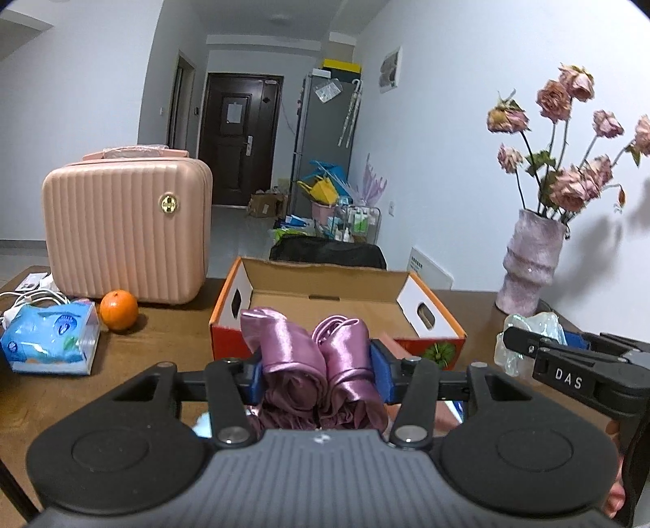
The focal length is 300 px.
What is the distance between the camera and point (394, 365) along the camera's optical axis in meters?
0.109

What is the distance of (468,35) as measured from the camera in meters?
0.981

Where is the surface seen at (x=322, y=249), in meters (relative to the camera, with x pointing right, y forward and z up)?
(-0.003, 1.289, 0.092)

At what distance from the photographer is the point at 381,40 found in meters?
2.051

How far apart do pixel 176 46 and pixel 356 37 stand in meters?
2.071

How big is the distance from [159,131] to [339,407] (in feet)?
10.919

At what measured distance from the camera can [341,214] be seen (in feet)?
7.152

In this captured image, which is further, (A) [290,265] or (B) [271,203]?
(B) [271,203]

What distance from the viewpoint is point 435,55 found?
128.7cm

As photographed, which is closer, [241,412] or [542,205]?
[241,412]

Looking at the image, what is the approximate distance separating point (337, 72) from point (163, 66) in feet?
5.775

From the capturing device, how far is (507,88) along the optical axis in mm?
828

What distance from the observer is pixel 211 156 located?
13.825 feet

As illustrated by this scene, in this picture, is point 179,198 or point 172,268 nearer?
point 179,198

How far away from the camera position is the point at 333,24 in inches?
104.18

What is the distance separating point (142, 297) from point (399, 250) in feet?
5.096

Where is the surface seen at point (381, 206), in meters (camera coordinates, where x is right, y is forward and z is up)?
(0.409, 2.096, 0.462)
